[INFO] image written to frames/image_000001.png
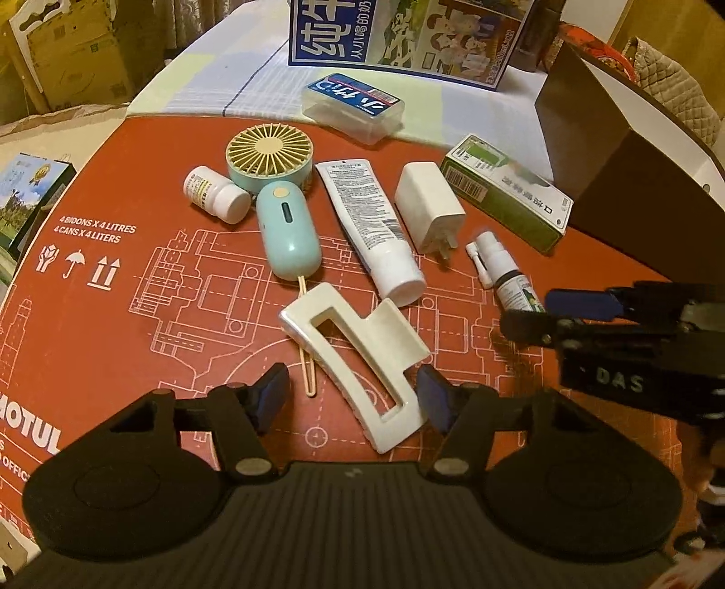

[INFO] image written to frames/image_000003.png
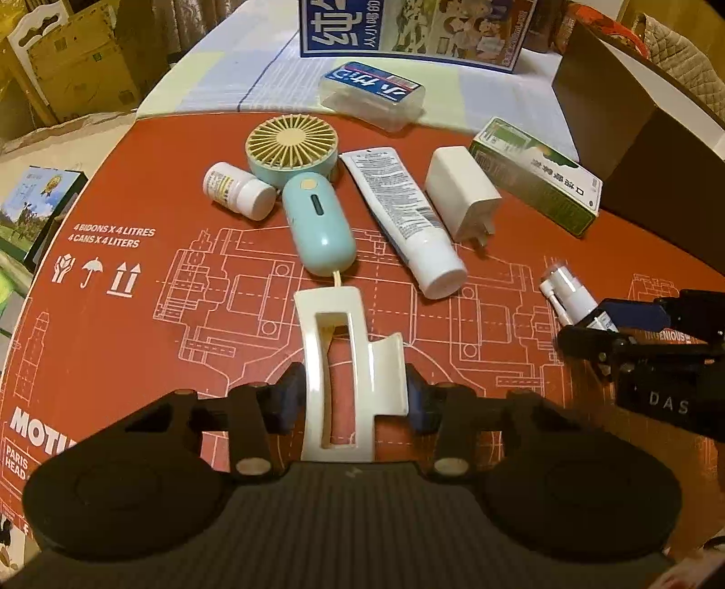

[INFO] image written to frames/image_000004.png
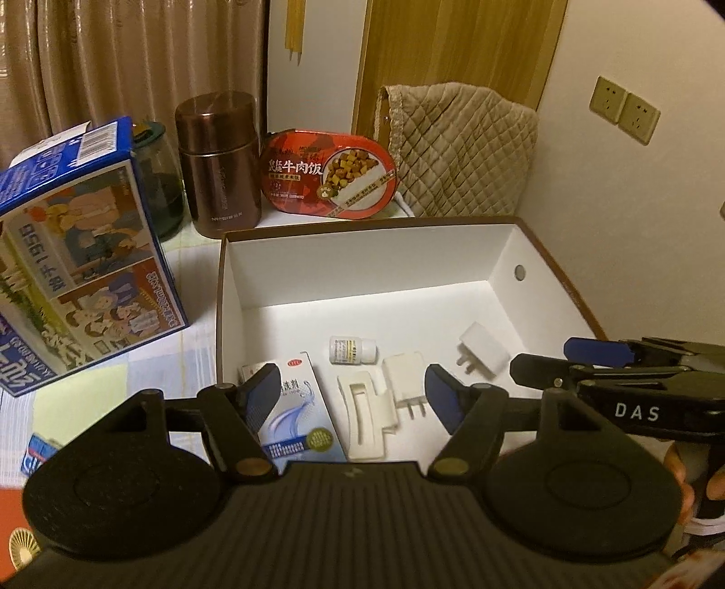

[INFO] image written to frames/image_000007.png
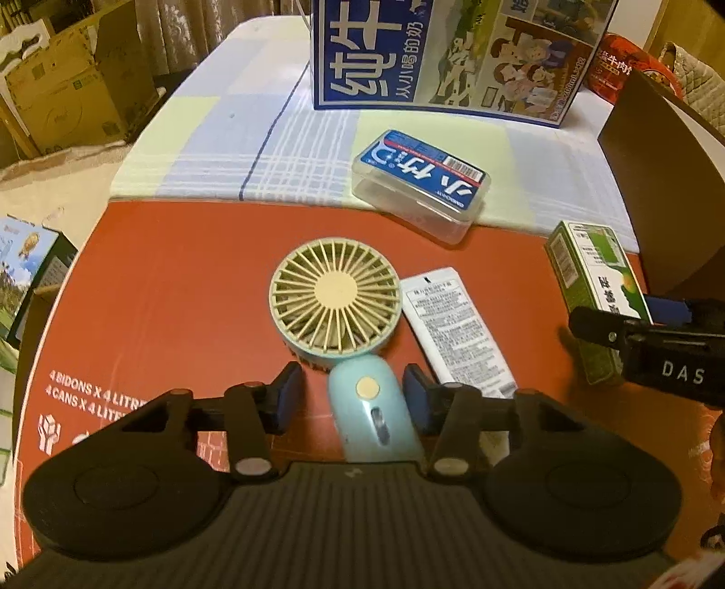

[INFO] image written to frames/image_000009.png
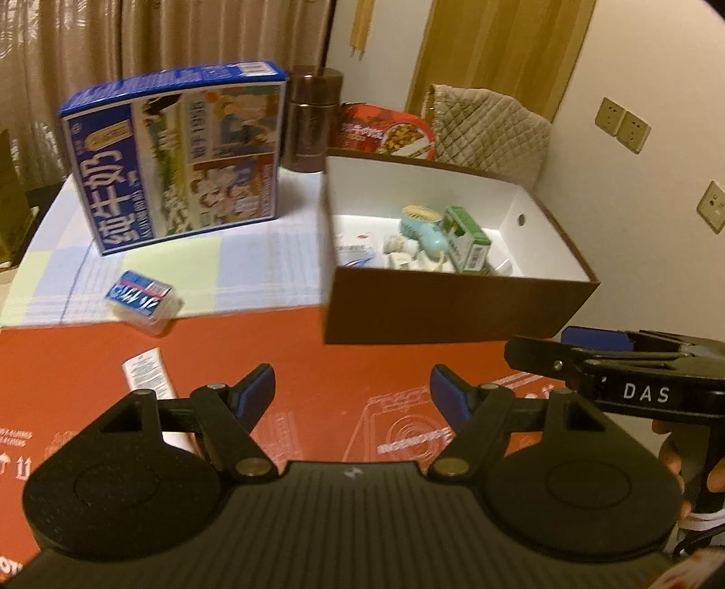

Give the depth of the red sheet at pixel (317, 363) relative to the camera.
About 355mm.
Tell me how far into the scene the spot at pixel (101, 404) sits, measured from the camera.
About 263mm.
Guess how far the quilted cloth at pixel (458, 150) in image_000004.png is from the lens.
About 601mm.
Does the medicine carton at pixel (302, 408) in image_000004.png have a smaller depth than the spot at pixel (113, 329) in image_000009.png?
Yes.
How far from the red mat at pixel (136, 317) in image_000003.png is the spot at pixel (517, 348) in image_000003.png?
About 234mm.
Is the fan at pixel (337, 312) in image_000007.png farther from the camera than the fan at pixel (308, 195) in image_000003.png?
No.
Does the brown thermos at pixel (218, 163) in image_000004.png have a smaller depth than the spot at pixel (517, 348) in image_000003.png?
No.
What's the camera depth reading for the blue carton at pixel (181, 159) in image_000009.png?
About 356mm.
